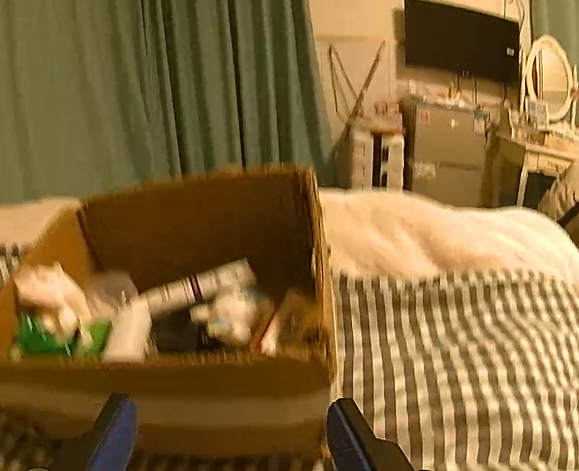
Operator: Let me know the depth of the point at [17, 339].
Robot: 256 mm
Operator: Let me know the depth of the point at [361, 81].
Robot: 2102 mm
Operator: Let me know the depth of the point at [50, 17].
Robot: 1118 mm
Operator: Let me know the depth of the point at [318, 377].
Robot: 193 mm
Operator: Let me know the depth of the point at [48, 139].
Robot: 1201 mm
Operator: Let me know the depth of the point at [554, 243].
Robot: 548 mm
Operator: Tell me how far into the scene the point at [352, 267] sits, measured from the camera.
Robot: 440 mm
